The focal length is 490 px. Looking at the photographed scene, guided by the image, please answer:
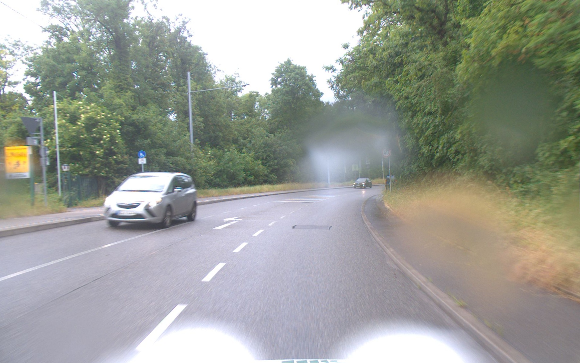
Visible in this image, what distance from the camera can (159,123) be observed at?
38536 mm

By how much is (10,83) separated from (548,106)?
6171 cm

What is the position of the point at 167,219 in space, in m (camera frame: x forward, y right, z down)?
(14.89, -3.90, 1.19)

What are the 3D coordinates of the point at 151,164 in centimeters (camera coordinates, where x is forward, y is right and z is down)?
(3340, -980, -95)

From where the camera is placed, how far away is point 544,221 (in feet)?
26.7

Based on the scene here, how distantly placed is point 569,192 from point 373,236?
5728 mm

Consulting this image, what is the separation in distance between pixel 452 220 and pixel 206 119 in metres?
51.3

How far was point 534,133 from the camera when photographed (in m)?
10.9

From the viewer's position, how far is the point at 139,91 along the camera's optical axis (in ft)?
132

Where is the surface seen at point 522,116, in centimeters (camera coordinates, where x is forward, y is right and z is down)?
(1181, 551, -144)

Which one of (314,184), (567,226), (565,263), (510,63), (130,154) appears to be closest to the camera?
(565,263)

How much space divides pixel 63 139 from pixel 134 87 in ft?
42.0

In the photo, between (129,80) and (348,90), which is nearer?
(348,90)

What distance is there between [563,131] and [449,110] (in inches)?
212

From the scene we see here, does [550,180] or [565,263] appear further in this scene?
[550,180]

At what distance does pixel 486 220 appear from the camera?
915 cm

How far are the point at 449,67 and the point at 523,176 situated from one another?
5.33 metres

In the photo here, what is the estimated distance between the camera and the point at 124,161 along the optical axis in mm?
30489

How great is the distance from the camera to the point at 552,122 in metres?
9.86

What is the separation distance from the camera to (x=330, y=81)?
22849 mm

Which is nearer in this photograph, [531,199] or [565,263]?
[565,263]

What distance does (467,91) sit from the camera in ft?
41.5

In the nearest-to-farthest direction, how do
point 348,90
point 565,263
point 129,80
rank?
point 565,263, point 348,90, point 129,80
